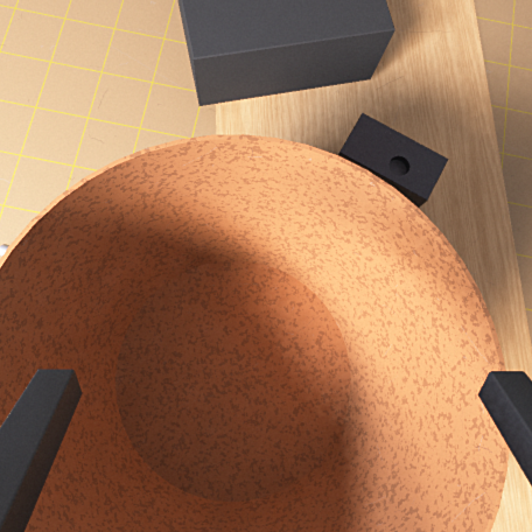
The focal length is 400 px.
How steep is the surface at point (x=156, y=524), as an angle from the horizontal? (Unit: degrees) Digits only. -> 76
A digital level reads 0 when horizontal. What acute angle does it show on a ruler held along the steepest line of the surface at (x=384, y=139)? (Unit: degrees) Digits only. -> 0
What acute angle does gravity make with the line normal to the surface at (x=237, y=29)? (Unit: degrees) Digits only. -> 0
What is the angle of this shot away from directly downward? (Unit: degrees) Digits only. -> 14
